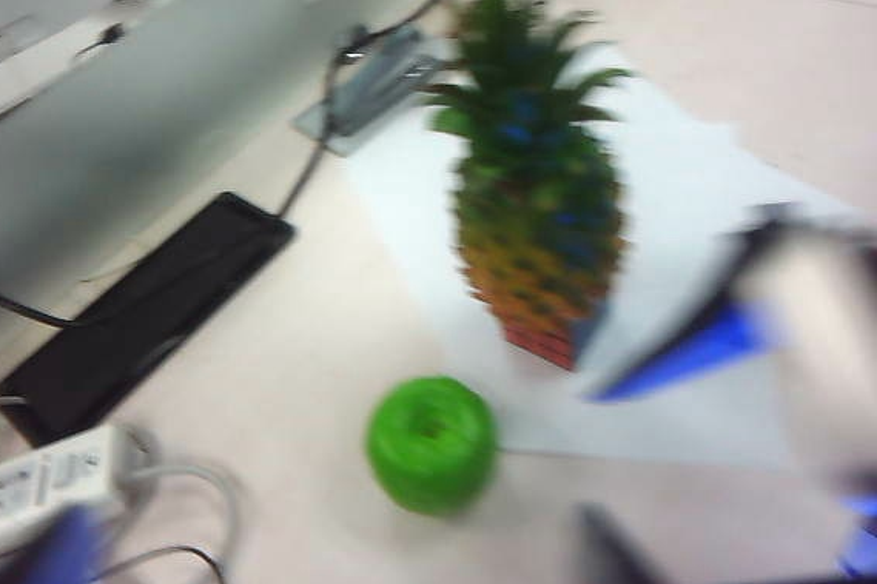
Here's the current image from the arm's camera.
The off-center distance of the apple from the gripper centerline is 2.6 cm right.
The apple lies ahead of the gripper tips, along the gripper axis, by 22.5 cm.
